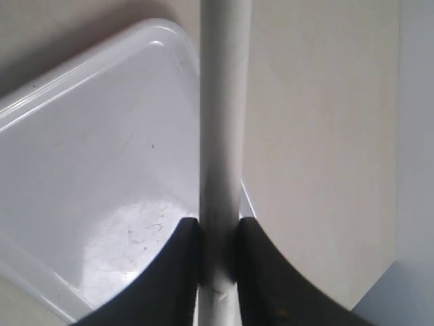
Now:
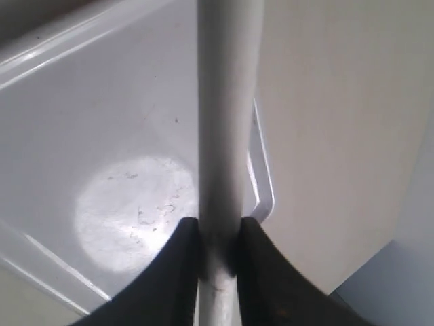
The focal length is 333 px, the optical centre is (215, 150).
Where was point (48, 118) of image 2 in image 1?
[44, 150]
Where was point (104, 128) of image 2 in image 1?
[91, 156]
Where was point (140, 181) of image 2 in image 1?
[126, 202]
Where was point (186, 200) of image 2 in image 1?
[171, 219]
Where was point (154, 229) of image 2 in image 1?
[145, 248]
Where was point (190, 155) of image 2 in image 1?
[169, 177]
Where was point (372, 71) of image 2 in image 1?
[327, 95]
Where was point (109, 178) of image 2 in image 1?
[99, 200]
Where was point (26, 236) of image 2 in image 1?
[30, 254]
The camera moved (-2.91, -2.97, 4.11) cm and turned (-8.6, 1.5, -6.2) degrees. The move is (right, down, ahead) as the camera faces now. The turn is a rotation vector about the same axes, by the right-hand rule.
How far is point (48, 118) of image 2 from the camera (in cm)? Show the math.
In image 1: (44, 150)
Lens distortion: small
Corrected for the turn = (44, 150) rotated by (8.6, -1.5, 6.2) degrees = (34, 80)
Shift in y = 80 - 118 = -38 px
Pixels from centre = 80 - 150 = -70 px
Depth = (focal length * move down - pixels from centre * move ahead) / shift = (333 * (-2.97) - (-70) * 4.11) / (-38) = (-989.01 - (-287.7)) / (-38) = -701.31 / (-38) = 18.5 cm
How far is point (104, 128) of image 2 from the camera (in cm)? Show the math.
In image 1: (91, 156)
Lens distortion: small
Corrected for the turn = (91, 156) rotated by (8.6, -1.5, 6.2) degrees = (82, 91)
Shift in y = 91 - 128 = -37 px
Pixels from centre = 91 - 150 = -59 px
Depth = (focal length * move down - pixels from centre * move ahead) / shift = (333 * (-2.97) - (-59) * 4.11) / (-37) = (-989.01 - (-242.49)) / (-37) = -746.52 / (-37) = 20.2 cm
